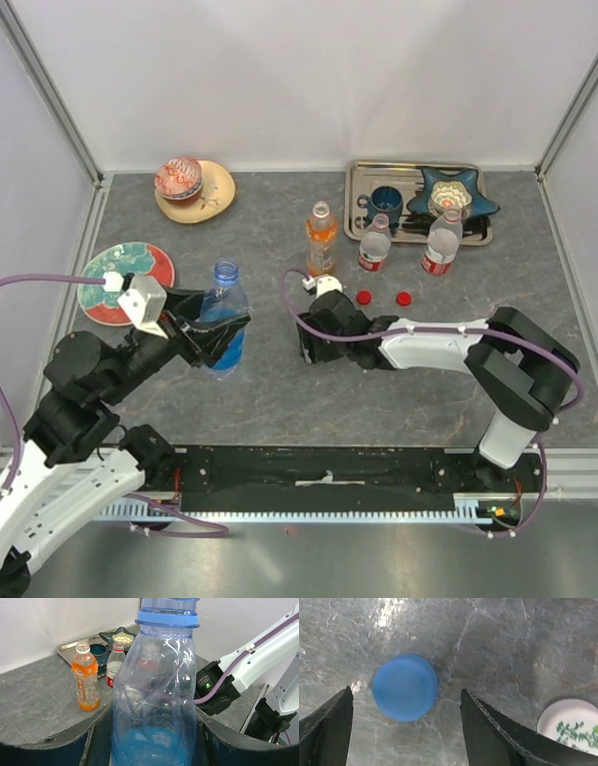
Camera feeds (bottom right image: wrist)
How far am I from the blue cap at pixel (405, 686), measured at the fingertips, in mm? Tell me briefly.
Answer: From the end effector fingertips to the blue cap at pixel (405, 686) it is 5 mm.
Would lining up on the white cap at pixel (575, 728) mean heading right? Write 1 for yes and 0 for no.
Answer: 1
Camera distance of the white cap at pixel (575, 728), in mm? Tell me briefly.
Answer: In camera coordinates, the white cap at pixel (575, 728) has a depth of 134 mm.
